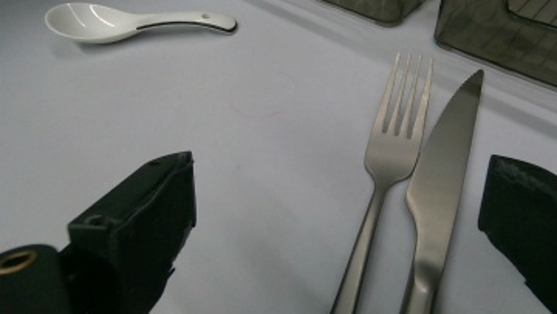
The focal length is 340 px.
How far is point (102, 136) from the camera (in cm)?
18.9
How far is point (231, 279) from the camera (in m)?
0.131
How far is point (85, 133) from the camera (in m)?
0.192
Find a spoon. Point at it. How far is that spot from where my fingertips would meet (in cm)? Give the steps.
Where the fingertips would meet: at (329, 161), depth ≈ 11.2 cm
Spoon: at (129, 22), depth ≈ 24.2 cm
Ahead = object depth - fingertip depth = 24.2 - 11.2 = 13.0 cm
Right of the fingertips ≈ -13.5 cm
Down from the fingertips ≈ -9.3 cm
Total distance = √(ahead² + right² + down²) = √(13.0² + (-13.5)² + (-9.3)²) = 20.9 cm
